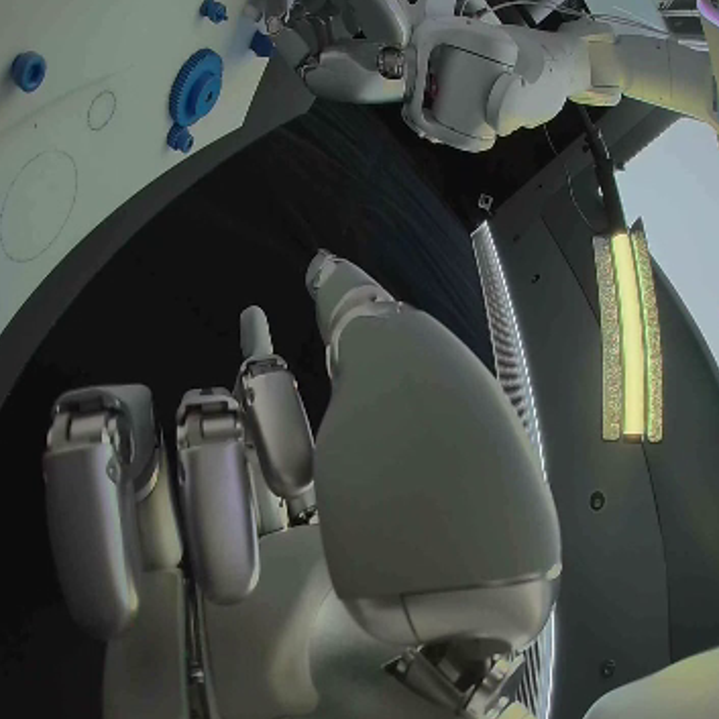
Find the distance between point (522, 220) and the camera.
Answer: That's 222 cm.
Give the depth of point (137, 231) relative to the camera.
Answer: 25 cm, roughly.
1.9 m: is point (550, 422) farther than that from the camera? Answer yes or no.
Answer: no
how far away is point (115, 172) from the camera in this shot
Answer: 14 cm or so.
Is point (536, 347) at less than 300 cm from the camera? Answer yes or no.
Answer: yes
